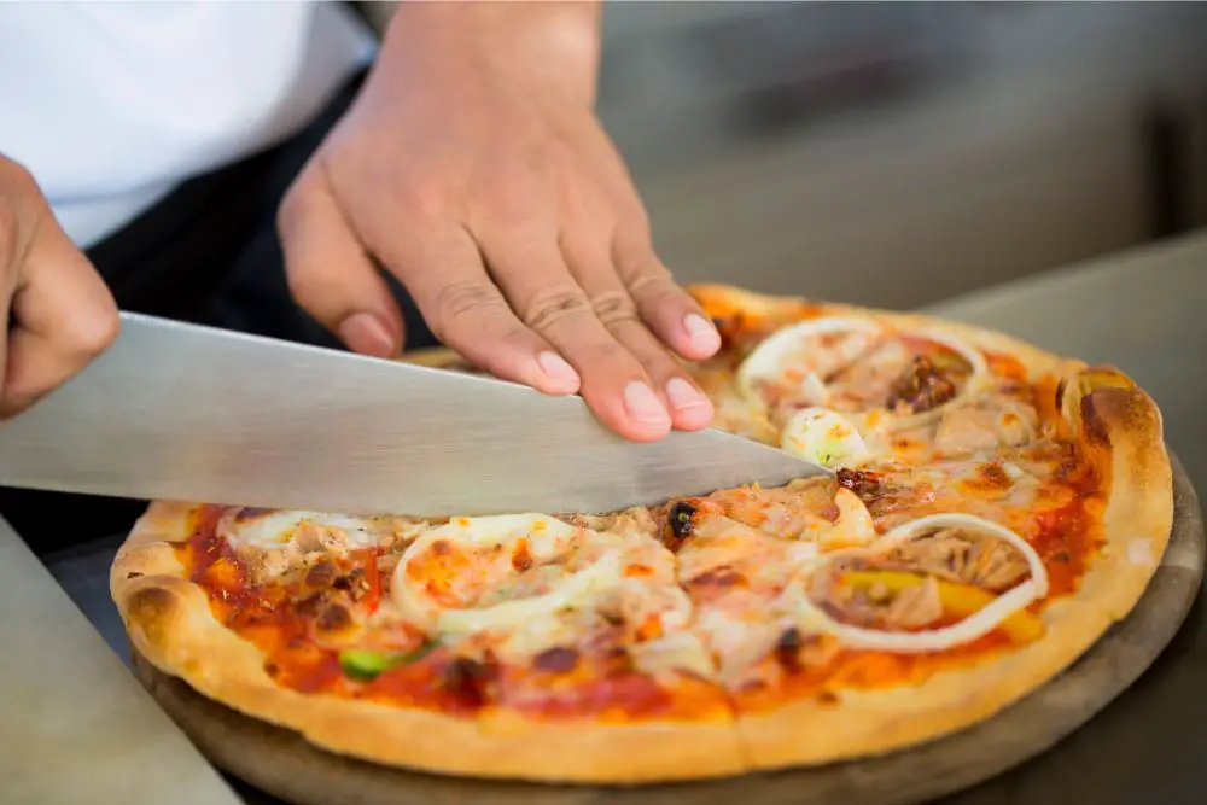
The pizza crust @ column 719, row 741 and the white onion slice @ column 931, row 636 sit about 7 cm from each other.
The distance from the yellow bell pepper slice @ column 954, row 599 to the pizza @ column 698, row 582 is 7 cm.
The distance from the camera to the point at column 347, row 51 is 79 cm.
Looking through the camera, the pizza crust @ column 719, row 741 is about 49 cm away.
